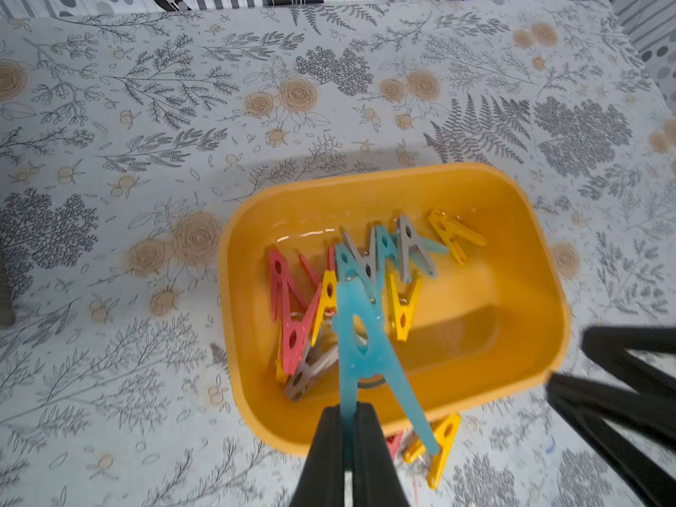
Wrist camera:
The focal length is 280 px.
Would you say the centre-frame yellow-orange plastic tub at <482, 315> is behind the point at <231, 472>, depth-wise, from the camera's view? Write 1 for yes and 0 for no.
1
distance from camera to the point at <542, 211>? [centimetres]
30.7 centimetres.
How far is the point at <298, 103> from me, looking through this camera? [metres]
0.295 metres.
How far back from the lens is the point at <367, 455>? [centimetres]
6.9 centimetres.
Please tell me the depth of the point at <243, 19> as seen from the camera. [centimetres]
31.1 centimetres.
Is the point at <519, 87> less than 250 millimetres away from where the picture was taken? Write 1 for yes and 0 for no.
0
